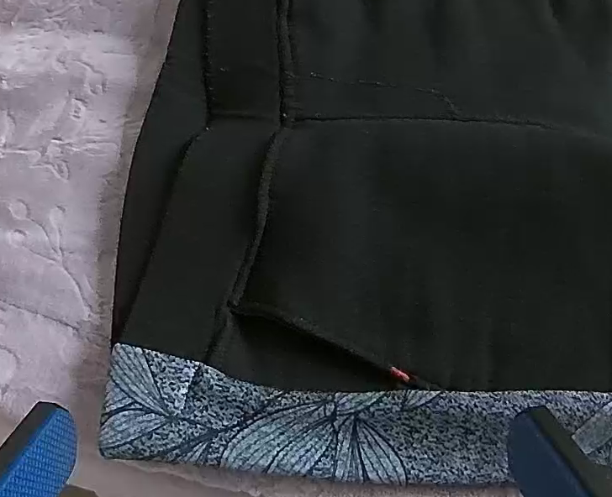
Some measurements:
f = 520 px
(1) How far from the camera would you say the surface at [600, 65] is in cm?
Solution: 25.2 cm
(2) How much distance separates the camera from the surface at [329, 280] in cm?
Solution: 21.6 cm
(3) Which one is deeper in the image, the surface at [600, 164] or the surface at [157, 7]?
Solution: the surface at [157, 7]
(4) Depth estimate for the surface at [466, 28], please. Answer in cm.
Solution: 26.4 cm
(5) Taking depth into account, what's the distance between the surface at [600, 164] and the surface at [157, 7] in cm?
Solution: 25.9 cm
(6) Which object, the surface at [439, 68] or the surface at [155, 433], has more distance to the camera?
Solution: the surface at [439, 68]
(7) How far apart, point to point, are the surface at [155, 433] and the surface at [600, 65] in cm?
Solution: 29.8 cm
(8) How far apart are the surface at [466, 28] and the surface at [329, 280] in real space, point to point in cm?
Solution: 16.6 cm
